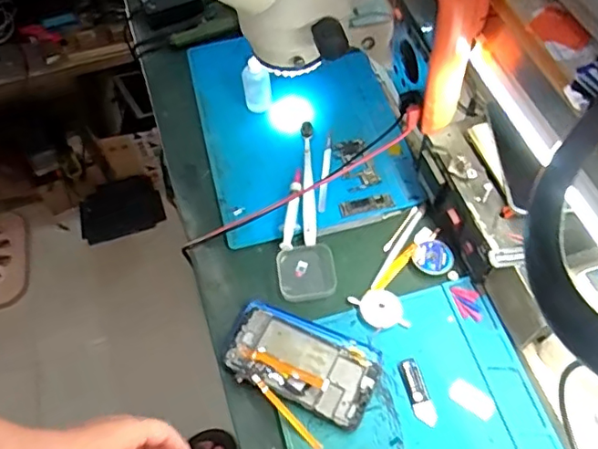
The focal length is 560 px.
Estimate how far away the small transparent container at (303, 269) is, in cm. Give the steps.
Opposite edges: (277, 272), (336, 272)
Actual span ≈ 6.7 cm
Span in pixels = 336 - 277 = 59 px
Depth = focal length × actual span / span in pixels = 560 × 6.7 / 59 = 63.6 cm
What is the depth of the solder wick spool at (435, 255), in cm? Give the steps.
Opposite edges: (412, 258), (454, 258)
Actual span ≈ 4.8 cm
Span in pixels = 454 - 412 = 42 px
Depth = focal length × actual span / span in pixels = 560 × 4.8 / 42 = 64.0 cm
